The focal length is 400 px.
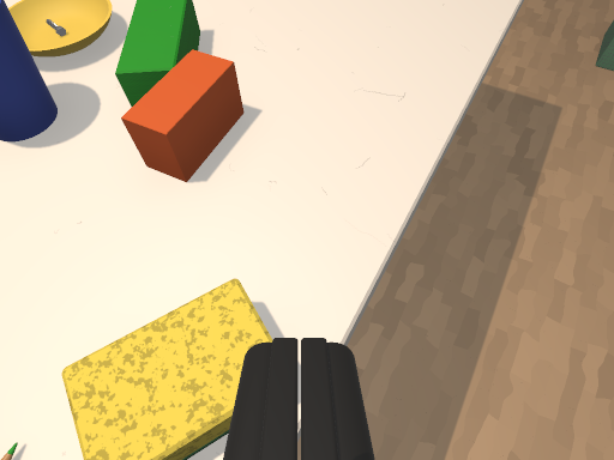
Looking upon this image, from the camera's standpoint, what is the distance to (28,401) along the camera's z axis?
0.21 meters

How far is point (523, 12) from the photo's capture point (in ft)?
5.56

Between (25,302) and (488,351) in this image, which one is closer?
(25,302)

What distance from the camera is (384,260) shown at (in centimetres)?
25.6

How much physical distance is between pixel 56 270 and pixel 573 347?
107.5 centimetres

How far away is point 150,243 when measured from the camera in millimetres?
266

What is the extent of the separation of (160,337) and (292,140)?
0.18m

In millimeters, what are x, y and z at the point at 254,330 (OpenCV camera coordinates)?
(-26, 50, 198)

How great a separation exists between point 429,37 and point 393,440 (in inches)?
30.93

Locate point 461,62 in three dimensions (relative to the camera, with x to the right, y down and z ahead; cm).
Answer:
(13.9, -15.1, 36.1)

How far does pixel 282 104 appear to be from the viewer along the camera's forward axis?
1.104ft

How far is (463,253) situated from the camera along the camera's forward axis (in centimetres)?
108.3

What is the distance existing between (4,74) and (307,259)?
24.5cm

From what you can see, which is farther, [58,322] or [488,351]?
[488,351]

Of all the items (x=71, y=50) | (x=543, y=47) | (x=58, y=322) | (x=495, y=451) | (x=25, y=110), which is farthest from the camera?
(x=543, y=47)

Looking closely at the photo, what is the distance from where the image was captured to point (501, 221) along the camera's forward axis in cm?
113.6

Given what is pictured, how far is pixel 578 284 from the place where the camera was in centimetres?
102.8
